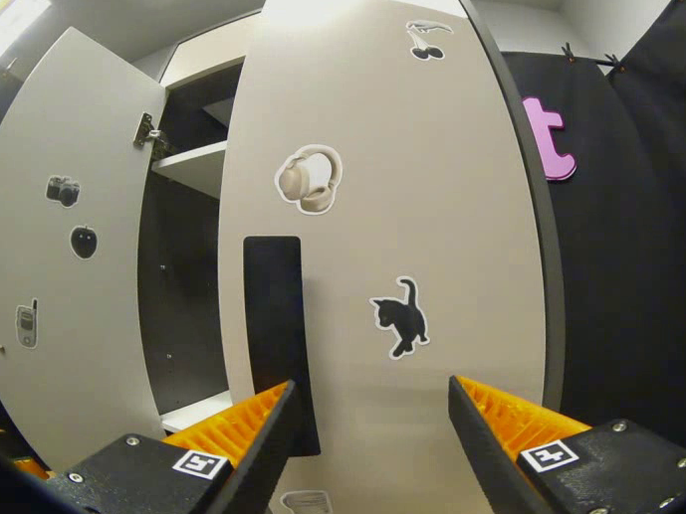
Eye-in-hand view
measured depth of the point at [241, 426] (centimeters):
11
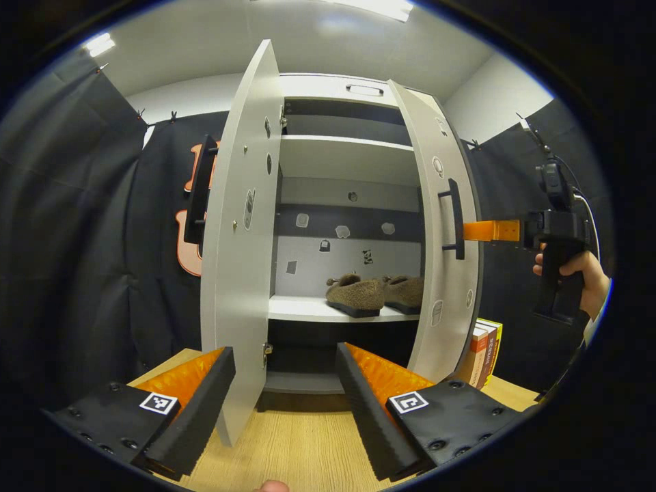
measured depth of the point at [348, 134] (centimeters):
73
